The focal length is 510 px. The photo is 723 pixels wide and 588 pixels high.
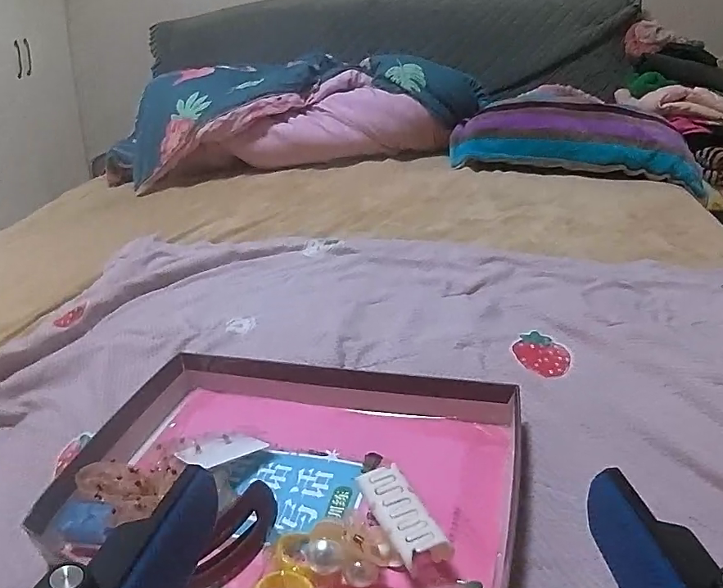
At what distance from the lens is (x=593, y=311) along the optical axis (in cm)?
50.1

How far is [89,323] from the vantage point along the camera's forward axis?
57.3cm

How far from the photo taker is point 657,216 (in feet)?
2.624

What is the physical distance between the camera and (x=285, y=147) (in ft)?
4.216

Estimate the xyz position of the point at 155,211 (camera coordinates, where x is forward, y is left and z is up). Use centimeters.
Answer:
(111.8, 49.2, 20.2)

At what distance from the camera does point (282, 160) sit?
130.8 cm

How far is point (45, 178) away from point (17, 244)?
1637mm

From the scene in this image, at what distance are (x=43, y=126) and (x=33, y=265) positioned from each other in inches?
77.51

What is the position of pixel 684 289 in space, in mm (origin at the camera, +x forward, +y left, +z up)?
(532, -398, 14)

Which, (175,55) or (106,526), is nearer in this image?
(106,526)

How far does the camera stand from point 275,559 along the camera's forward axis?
0.259 m

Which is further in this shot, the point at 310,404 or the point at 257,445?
the point at 310,404

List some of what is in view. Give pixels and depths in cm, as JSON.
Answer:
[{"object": "white comb clip", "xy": [404, 510], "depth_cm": 25.8}, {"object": "shallow pink-lined box", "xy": [514, 457], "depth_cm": 29.7}, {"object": "folded quilt", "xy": [309, 121], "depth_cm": 128.9}]

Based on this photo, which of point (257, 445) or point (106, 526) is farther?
point (257, 445)

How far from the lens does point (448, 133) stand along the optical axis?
4.227 feet

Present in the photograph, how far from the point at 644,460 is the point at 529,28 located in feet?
6.241

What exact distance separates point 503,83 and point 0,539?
201.1 centimetres

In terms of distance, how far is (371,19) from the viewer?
1882mm
